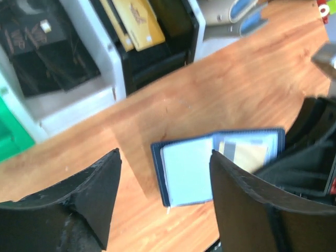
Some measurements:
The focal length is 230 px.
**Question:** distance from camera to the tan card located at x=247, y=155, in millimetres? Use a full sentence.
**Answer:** The distance between the lens and the tan card located at x=247, y=155 is 269 mm.

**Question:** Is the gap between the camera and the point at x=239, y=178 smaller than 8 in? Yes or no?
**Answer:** Yes

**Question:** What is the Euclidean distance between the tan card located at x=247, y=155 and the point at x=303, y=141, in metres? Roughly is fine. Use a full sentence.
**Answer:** Taking depth into account, the tan card located at x=247, y=155 and the point at x=303, y=141 are 0.06 m apart.

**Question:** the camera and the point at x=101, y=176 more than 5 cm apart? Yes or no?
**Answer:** Yes

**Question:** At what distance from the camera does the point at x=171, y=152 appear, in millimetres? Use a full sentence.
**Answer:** The estimated depth of the point at x=171, y=152 from the camera is 274 mm.

